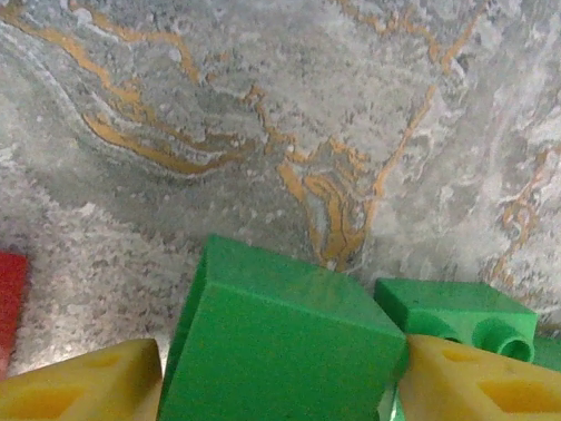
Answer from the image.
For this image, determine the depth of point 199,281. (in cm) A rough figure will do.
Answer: 8 centimetres, roughly.
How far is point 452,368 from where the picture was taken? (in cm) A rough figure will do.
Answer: Its depth is about 8 centimetres.
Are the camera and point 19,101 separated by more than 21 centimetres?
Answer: no
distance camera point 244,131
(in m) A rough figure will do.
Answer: Depth: 0.10 metres.
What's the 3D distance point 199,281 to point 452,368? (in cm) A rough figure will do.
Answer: I'd say 5 centimetres.
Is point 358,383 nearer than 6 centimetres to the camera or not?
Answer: no
